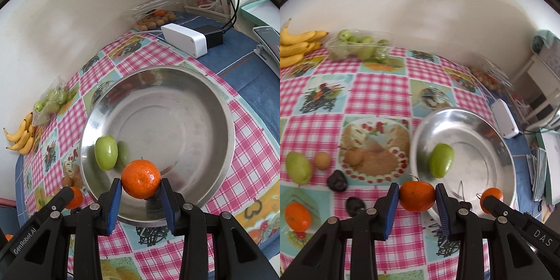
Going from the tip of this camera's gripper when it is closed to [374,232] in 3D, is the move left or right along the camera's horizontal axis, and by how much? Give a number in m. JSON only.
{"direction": "left", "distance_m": 0.022}

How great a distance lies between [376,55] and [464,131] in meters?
0.285

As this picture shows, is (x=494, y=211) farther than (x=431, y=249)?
No

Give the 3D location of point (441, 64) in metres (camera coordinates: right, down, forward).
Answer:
(0.075, -0.261, 0.398)

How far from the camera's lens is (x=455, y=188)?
0.675 ft

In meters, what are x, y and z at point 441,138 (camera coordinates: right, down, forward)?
(0.039, -0.004, 0.240)

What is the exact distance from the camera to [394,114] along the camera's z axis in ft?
0.768

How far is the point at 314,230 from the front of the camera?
103 millimetres

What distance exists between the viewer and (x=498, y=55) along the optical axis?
1.346ft

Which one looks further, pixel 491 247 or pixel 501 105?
pixel 501 105

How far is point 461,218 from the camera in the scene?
0.226 feet

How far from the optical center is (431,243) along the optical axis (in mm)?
148

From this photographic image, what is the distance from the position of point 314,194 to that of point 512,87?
0.643m

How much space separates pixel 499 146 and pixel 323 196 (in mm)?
345

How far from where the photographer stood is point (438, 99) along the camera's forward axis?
0.293 m

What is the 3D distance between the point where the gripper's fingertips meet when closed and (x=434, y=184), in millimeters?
77

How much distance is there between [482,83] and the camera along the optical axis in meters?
0.428

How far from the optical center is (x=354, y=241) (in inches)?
1.79

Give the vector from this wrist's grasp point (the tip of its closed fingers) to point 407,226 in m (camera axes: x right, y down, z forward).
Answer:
(-0.012, 0.072, 0.026)

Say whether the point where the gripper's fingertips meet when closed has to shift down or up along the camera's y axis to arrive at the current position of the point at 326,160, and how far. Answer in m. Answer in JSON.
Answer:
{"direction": "up", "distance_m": 0.021}

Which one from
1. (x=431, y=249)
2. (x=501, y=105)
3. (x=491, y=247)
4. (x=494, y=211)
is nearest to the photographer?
(x=491, y=247)

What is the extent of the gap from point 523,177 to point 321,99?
1.762 ft

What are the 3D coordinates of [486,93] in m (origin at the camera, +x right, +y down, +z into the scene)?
(0.235, -0.166, 0.404)

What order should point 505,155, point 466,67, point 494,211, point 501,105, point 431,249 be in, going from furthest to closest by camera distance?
1. point 466,67
2. point 501,105
3. point 505,155
4. point 431,249
5. point 494,211

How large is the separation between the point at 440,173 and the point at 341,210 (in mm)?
150

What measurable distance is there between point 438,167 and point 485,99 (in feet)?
1.041

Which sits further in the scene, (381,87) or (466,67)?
(466,67)
